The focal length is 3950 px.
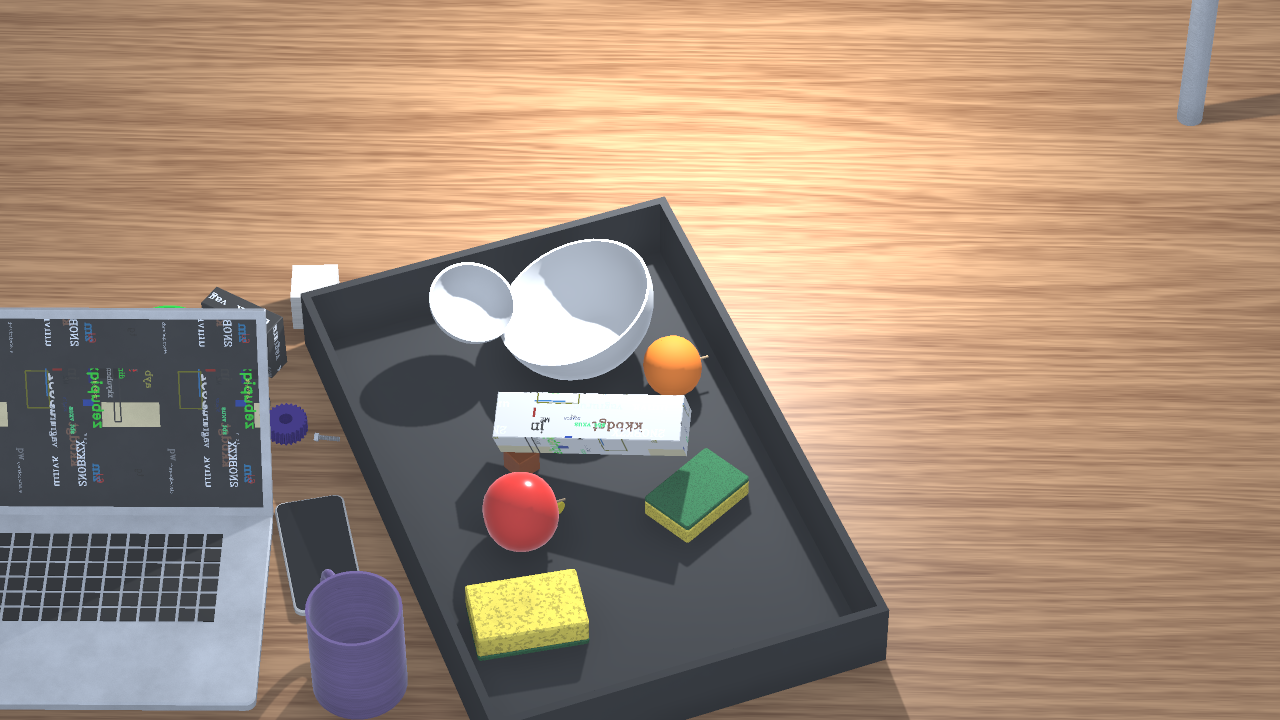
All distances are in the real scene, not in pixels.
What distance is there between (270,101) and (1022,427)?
933mm

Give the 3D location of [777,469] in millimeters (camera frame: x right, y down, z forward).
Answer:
(138, 110, 3980)

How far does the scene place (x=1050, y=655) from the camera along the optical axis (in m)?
3.82

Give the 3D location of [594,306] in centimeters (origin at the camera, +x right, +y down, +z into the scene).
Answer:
(-4.7, -5.6, 411.2)

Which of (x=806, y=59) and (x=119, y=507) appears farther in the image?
(x=806, y=59)

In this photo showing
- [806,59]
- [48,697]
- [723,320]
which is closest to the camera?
[48,697]

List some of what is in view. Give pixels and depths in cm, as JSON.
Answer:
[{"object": "bowl", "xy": [580, 309], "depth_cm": 411.5}, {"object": "gear", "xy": [288, 424], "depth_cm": 401.0}]

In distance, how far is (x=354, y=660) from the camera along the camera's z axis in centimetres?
370.7

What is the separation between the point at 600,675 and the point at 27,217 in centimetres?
88.2

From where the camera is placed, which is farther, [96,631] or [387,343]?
[387,343]

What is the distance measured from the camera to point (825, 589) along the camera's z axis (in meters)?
3.88

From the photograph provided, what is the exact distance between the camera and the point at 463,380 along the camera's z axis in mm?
4069

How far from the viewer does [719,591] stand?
3876mm

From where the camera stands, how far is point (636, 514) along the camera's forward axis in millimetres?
3945

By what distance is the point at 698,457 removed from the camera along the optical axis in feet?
13.00

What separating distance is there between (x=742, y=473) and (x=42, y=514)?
0.70 metres

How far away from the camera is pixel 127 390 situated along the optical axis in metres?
3.88

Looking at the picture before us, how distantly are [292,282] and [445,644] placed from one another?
504 mm
